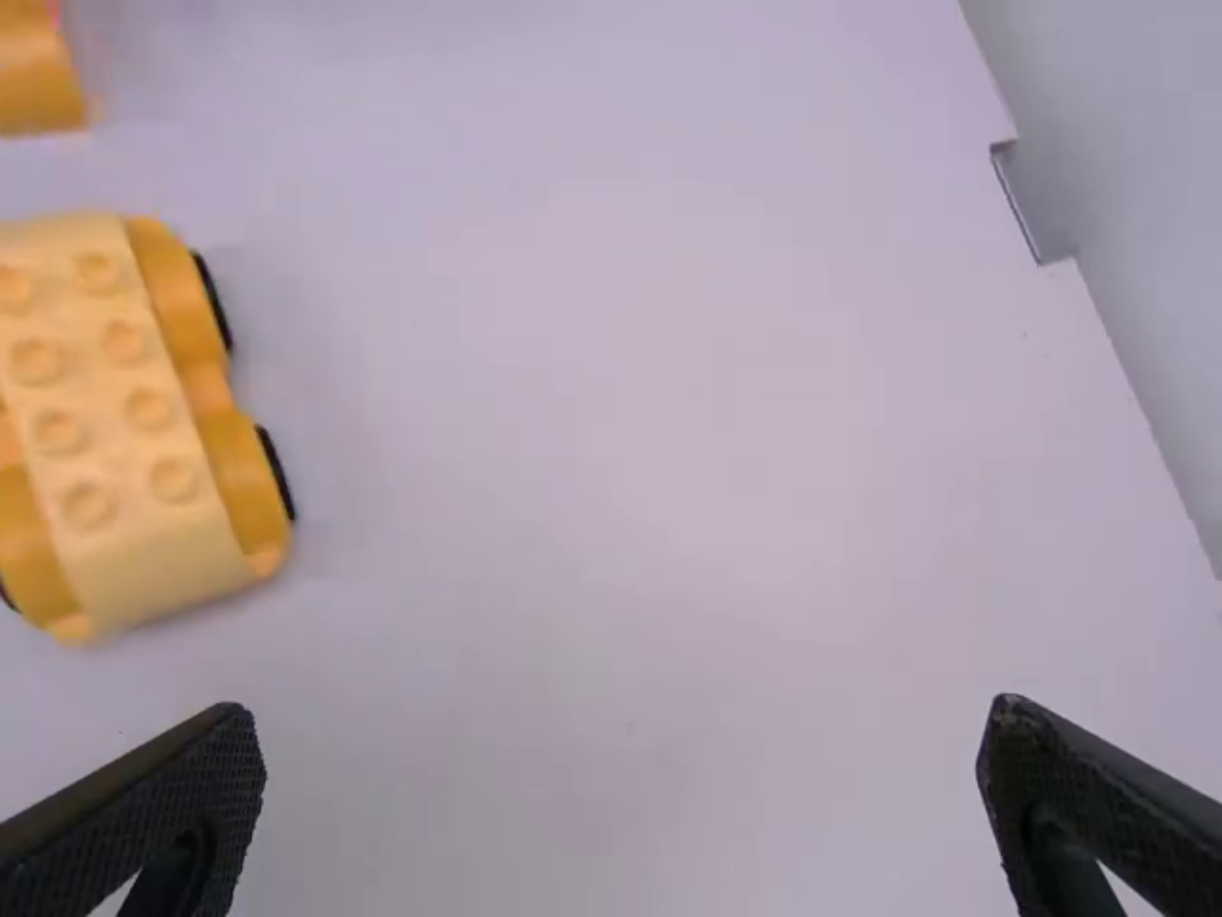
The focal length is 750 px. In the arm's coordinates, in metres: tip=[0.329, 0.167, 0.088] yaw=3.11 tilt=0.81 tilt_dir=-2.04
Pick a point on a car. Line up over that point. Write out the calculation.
Car: pixel (125, 423)
Spot straight below the gripper: (431, 703)
Error right in the picture ≈ -0.076 m
Error up in the picture ≈ 0.060 m
Picture right, in the arm's axes = (cos(yaw), sin(yaw)) = (cos(3.11), sin(3.11)) = (-1.000, 0.032)
Picture up, in the arm's axes = (-sin(yaw), cos(yaw)) = (-0.032, -1.000)
Move = error right × picture right + error up × picture up = -0.076 × (-1.000, 0.032) + 0.060 × (-0.032, -1.000) = (0.074, -0.062) m
New position = tip + move = (0.329, 0.167) + (0.074, -0.062) = (0.403, 0.105) m
Distance to move = √(0.074² + (-0.062)²) = 0.097 m
Lined up to begin with (within 0.02 m)? 0.097 ≥ 0.02, so no
